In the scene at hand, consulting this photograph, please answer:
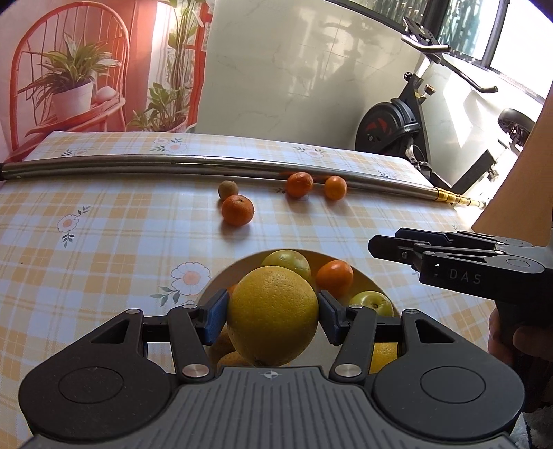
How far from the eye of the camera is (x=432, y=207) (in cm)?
46.3

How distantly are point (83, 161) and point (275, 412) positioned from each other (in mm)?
400

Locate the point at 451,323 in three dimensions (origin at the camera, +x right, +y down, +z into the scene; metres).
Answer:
(0.230, 0.114, 0.258)

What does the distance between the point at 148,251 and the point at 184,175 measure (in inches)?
5.81

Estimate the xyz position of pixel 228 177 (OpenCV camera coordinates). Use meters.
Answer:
(-0.063, -0.082, 0.372)

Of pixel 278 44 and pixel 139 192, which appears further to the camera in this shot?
pixel 278 44

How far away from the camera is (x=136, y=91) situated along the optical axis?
70.6 centimetres

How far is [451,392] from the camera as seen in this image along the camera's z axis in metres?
0.043

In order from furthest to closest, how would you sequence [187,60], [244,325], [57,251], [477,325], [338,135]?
[338,135] > [187,60] > [477,325] > [57,251] > [244,325]

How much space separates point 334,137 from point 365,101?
33.0 centimetres

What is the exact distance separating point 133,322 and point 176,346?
2.4cm

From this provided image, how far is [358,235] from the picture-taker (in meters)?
0.342

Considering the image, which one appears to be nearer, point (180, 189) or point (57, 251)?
point (57, 251)

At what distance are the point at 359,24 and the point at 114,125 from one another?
135.9cm

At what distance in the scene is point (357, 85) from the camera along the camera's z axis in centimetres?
132.8

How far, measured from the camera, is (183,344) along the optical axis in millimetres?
72

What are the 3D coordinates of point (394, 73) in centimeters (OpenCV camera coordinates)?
(77.4, -101.4, 126.6)

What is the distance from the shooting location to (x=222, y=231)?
0.292 m

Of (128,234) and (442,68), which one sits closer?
(128,234)

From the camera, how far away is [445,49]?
0.575 metres

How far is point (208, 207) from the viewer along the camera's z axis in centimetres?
31.7

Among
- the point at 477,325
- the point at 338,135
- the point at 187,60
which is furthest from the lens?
the point at 338,135

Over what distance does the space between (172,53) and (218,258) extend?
3.030 feet
